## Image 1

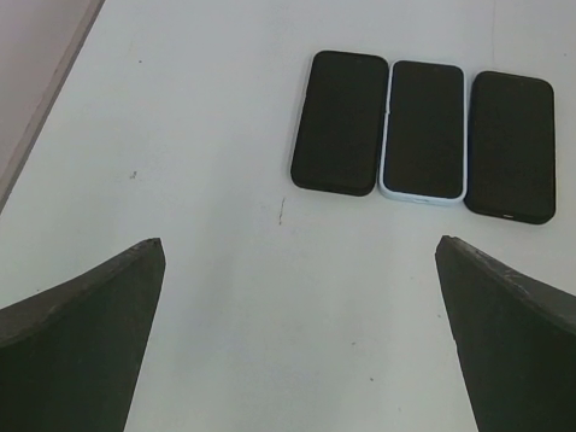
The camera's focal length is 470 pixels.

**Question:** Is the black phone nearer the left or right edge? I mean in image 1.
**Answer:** right

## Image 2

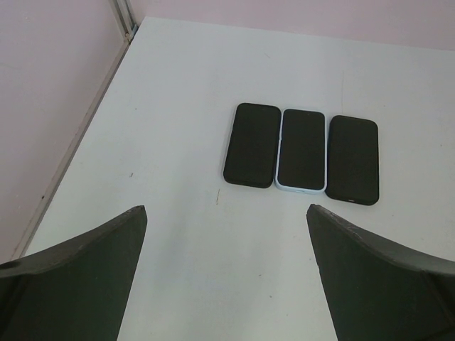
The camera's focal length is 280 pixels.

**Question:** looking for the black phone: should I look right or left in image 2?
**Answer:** right

